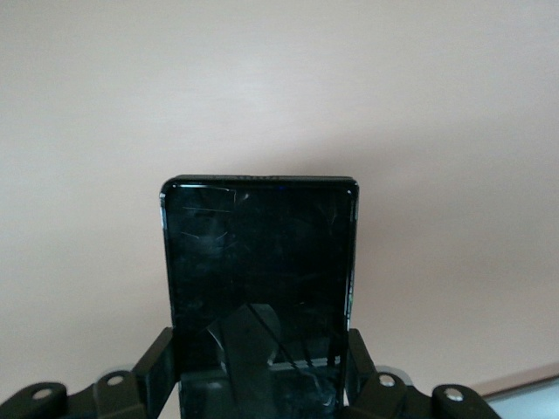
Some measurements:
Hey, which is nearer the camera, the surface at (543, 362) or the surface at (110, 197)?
The surface at (110, 197).
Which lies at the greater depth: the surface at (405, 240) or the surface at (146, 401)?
The surface at (405, 240).
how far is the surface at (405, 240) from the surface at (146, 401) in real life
26.4 centimeters.
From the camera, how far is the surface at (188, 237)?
12.5 centimeters.
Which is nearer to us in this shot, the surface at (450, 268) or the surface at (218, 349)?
The surface at (218, 349).
